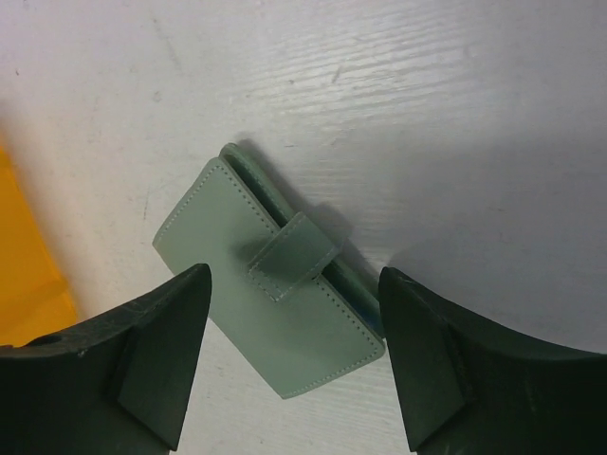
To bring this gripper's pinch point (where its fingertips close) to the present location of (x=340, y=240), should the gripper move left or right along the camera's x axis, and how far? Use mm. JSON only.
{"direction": "right", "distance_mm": 19}

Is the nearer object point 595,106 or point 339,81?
point 595,106

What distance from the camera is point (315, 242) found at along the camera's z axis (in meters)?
0.144

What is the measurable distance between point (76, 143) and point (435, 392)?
20.9 cm

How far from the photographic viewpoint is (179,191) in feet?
0.595

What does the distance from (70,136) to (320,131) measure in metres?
0.146

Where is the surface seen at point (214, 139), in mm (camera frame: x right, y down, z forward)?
(-37, -37, 161)

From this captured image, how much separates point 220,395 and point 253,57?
19.7 cm

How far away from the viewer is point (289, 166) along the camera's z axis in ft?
0.494

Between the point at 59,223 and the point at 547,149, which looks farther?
the point at 59,223

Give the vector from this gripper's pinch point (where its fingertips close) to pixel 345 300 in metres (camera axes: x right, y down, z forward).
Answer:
(0.021, 0.012, 0.006)

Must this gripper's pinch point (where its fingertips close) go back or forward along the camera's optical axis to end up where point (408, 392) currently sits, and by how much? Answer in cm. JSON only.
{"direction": "back", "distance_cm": 3.7}

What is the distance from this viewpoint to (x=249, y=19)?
0.441ft

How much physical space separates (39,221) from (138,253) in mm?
89

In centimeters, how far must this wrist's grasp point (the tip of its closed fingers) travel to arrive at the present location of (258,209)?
2.9

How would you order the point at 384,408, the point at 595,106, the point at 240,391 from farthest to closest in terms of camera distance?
the point at 240,391
the point at 384,408
the point at 595,106

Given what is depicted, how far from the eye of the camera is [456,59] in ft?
0.369

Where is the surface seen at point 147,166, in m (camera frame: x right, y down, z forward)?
(-0.076, -0.030, 0.184)

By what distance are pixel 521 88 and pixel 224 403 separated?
0.228 m

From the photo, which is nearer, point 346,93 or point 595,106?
point 595,106

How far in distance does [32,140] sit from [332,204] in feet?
0.614

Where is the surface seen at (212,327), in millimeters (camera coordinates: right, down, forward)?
(-50, 57, 211)

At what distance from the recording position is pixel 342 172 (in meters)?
0.142

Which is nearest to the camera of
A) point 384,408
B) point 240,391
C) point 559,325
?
point 559,325

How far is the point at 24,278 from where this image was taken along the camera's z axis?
0.780 feet

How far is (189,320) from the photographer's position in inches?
4.74

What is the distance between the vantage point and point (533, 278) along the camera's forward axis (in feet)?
0.416
